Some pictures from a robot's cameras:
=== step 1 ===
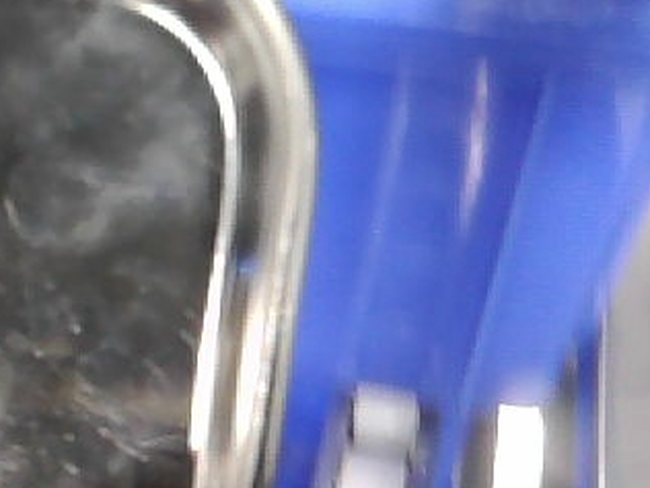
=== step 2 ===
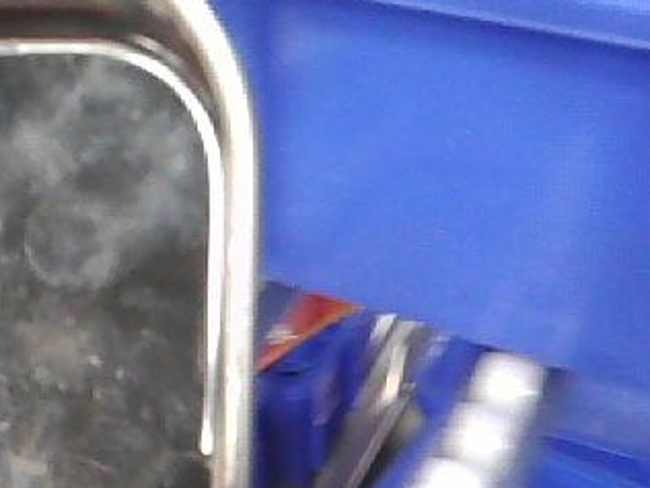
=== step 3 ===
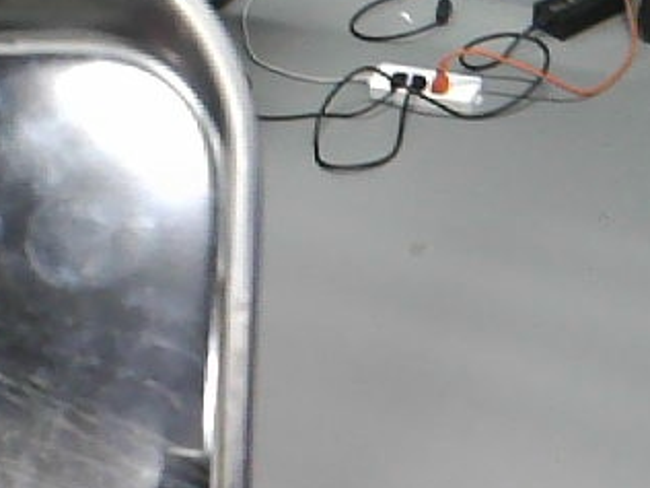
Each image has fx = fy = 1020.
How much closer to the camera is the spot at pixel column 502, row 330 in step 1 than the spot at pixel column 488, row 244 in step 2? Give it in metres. 0.120
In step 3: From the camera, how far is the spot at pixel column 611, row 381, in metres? 1.474
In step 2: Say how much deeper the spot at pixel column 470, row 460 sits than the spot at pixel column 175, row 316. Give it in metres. 0.314
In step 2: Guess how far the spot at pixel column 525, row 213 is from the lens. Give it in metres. 0.428
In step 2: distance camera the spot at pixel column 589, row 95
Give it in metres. 0.384
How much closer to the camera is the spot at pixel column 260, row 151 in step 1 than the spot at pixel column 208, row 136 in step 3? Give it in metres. 0.022
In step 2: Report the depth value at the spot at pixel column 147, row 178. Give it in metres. 0.154
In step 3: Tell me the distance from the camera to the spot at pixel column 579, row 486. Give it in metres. 1.352
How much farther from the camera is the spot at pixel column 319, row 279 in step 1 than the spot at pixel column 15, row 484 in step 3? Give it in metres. 0.153
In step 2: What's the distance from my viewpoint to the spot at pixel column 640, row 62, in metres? 0.369
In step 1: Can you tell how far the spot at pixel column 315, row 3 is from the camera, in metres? 0.231
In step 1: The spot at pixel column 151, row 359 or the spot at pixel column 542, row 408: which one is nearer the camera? spot at pixel column 151, row 359
